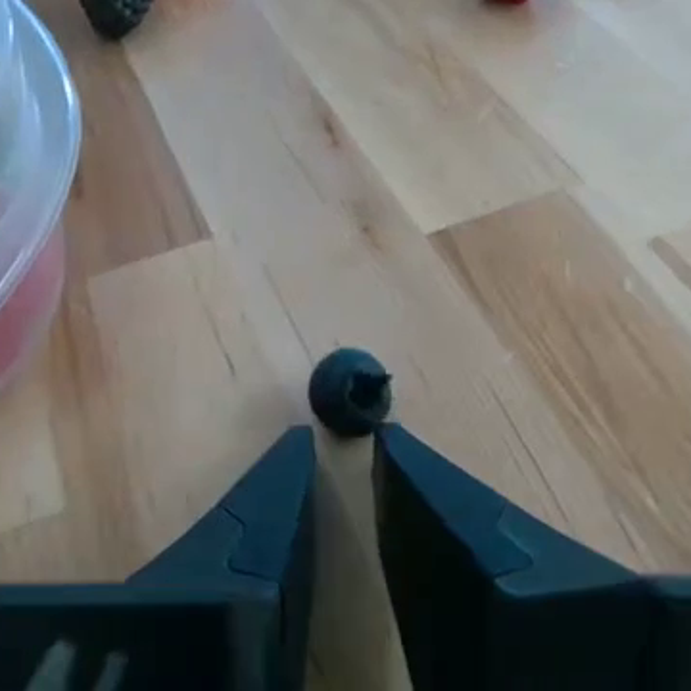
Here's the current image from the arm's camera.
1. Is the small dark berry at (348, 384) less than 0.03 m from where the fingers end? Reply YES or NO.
YES.
